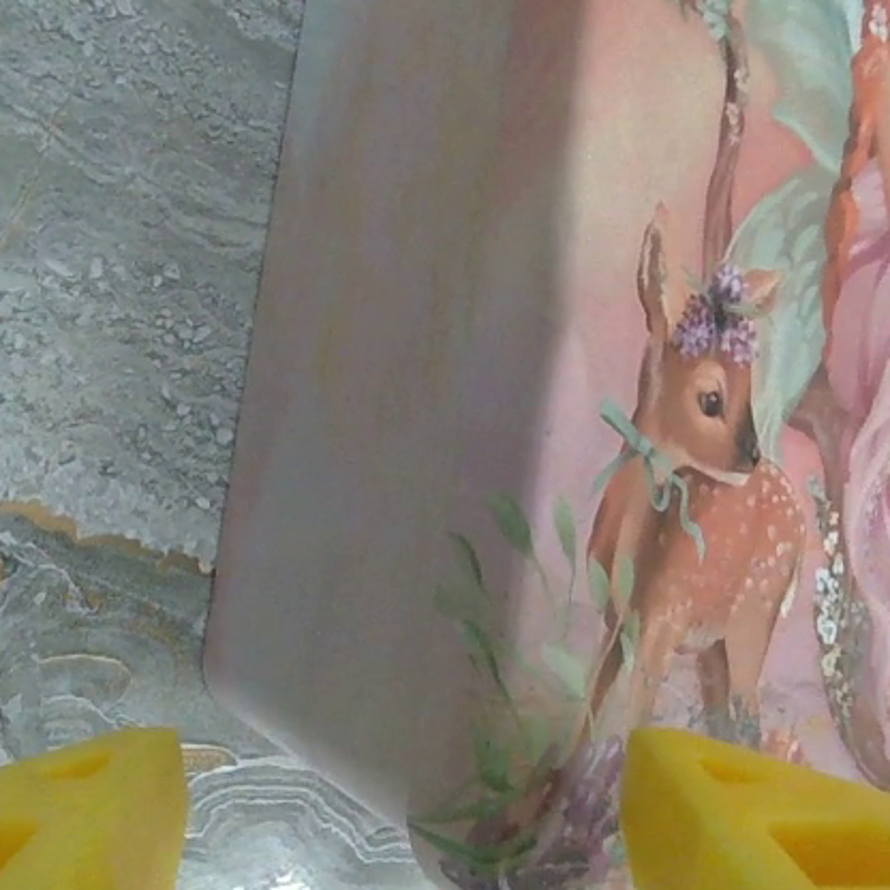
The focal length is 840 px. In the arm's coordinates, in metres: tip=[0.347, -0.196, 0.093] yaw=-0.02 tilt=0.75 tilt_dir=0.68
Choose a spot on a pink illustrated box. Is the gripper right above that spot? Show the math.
Pink illustrated box: at (653, 403)
Going straight down, the gripper lands at: (163, 650)
Gap right in the picture ≈ 0.030 m
Gap up in the picture ≈ 0.042 m
Picture right, in the arm's axes = (cos(yaw), sin(yaw)) = (cos(-0.02), sin(-0.02)) = (1.000, -0.020)
Picture up, in the arm's axes = (-sin(yaw), cos(yaw)) = (0.020, 1.000)
Move = gap right × picture right + gap up × picture up = 0.030 × (1.000, -0.020) + 0.042 × (0.020, 1.000) = (0.031, 0.041) m
Goal = tip + move = (0.347, -0.196) + (0.031, 0.041) = (0.378, -0.155) m
Length of the move = √(0.031² + 0.041²) = 0.051 m
Lined up (within 0.02 m)? 0.051 ≥ 0.02, so no
